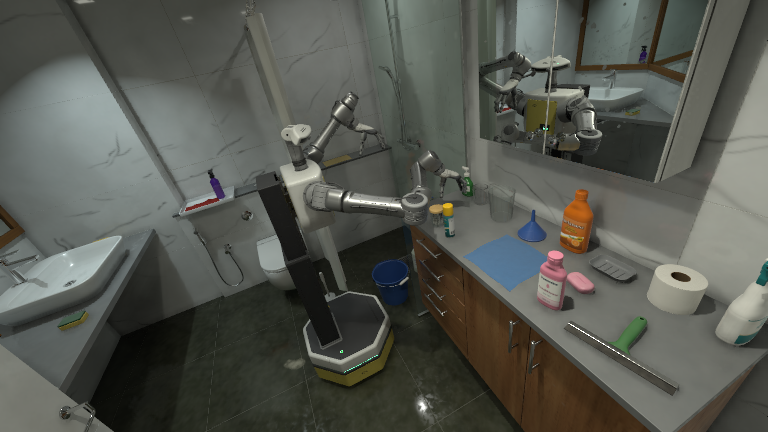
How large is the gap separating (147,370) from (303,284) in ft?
5.52

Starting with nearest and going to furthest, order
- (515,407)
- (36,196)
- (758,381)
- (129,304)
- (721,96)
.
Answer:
1. (721,96)
2. (758,381)
3. (515,407)
4. (36,196)
5. (129,304)

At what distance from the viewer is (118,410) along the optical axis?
192.2 cm

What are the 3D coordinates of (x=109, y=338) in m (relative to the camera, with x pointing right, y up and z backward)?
(-2.250, -1.004, -2.395)

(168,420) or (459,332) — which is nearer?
(459,332)

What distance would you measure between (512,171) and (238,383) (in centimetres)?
213.6

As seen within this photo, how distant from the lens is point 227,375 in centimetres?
200.0

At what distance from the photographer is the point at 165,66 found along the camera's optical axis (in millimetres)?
2064

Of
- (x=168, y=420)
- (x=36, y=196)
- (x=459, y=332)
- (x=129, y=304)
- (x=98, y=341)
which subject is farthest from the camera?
(x=129, y=304)

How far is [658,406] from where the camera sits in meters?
0.68

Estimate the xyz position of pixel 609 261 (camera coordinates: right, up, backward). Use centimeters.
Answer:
(82.1, -16.6, -106.3)

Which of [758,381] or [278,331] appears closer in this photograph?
[758,381]

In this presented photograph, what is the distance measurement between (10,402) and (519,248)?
1.86 m

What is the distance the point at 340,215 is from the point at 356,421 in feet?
5.65

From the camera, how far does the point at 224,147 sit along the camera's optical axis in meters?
2.41

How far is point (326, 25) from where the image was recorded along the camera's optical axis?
2.35m

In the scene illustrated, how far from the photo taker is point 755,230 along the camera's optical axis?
2.451 ft

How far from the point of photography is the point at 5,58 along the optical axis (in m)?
1.67

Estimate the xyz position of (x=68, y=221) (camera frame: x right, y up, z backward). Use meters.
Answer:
(-2.238, -0.039, -2.072)

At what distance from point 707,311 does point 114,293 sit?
100.16 inches

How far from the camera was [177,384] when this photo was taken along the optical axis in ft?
6.60

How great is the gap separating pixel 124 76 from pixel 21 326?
63.19 inches
